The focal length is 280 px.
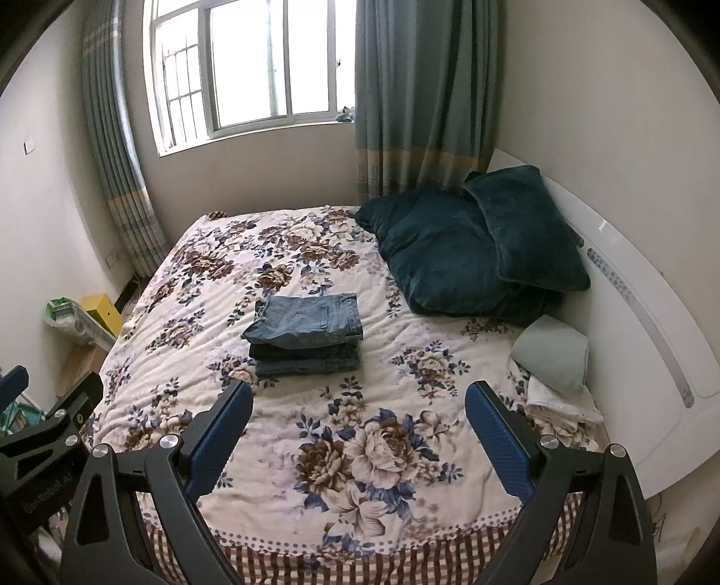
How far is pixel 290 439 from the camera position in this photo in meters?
0.642

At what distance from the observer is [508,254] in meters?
0.817

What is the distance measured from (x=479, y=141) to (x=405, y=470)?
1.726 metres

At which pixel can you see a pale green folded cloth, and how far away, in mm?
[551, 351], 710 mm

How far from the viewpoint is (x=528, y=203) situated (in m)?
0.889

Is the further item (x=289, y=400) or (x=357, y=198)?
(x=357, y=198)

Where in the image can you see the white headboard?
(629,279)

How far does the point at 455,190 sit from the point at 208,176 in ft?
5.462

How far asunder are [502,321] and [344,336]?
612 mm

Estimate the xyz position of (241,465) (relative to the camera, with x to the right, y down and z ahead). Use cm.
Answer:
(-29.2, 40.7, 57.7)

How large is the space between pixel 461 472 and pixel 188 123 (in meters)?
2.454

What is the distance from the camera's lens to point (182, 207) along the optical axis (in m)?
1.683

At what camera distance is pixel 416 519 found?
19.43 inches

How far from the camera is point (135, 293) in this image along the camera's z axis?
1.804 meters

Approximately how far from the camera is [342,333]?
0.734 m

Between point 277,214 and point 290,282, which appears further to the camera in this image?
point 277,214

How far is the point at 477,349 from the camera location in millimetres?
852

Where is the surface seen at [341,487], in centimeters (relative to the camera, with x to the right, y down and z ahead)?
(-3.7, 43.2, 55.7)
